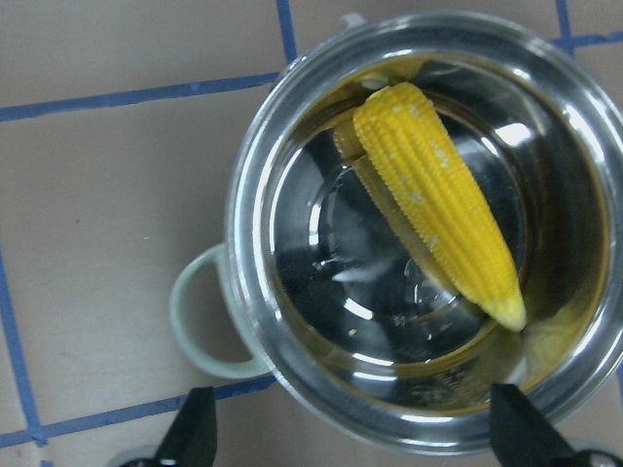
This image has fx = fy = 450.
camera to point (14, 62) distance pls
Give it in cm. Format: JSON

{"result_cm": 33.7}

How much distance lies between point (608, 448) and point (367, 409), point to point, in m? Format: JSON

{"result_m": 0.304}

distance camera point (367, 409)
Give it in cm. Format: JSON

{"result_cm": 26.0}

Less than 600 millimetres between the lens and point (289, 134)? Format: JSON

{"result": true}

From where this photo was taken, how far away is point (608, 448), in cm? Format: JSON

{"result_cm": 41.6}

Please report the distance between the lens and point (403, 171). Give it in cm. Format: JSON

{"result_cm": 30.2}

